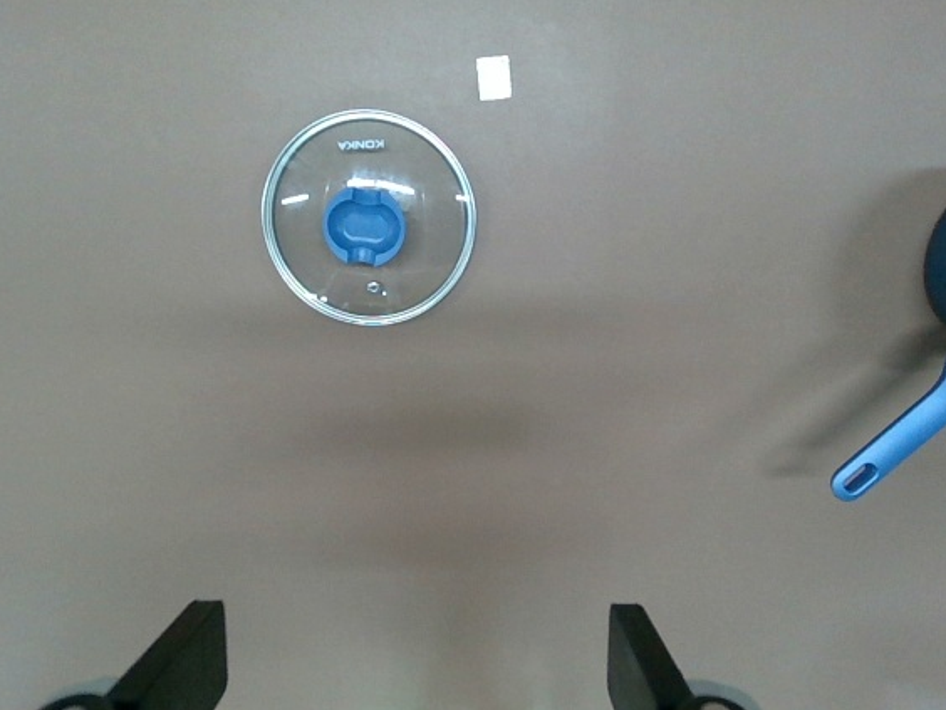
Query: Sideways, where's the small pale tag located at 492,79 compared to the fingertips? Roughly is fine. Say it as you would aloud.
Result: right: thirty-three millimetres
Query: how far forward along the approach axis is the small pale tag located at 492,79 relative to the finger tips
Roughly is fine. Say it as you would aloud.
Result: three hundred fifty-seven millimetres
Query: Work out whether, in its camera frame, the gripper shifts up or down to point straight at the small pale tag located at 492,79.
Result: up
